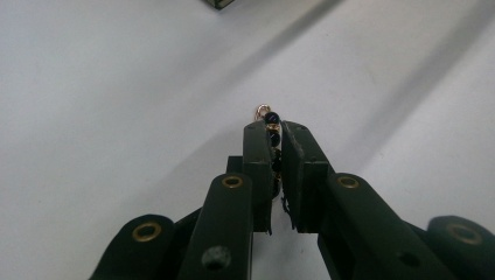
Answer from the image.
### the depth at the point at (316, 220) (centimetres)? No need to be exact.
8

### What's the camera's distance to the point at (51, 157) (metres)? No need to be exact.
0.11

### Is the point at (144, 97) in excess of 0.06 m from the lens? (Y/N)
Y

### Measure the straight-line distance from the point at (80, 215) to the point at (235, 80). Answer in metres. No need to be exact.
0.09

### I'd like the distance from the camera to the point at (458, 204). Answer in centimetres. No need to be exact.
11

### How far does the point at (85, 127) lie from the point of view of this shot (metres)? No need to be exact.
0.12

